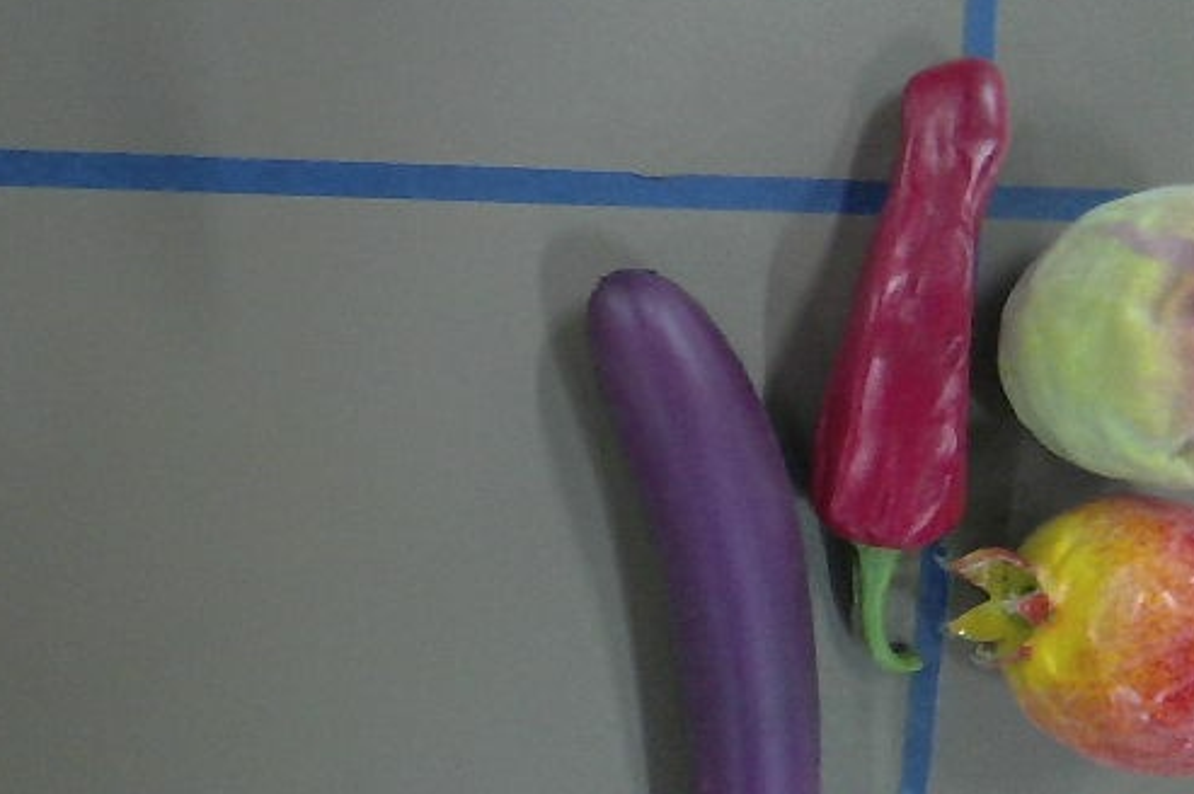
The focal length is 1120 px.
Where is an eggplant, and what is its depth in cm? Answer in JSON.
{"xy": [730, 606], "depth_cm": 30.6}
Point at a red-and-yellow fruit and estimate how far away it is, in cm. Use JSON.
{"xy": [1117, 625], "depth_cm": 29.2}
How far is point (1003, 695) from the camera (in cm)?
35.7
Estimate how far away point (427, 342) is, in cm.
32.5
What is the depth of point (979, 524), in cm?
35.0
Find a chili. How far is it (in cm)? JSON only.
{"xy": [907, 361], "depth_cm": 30.3}
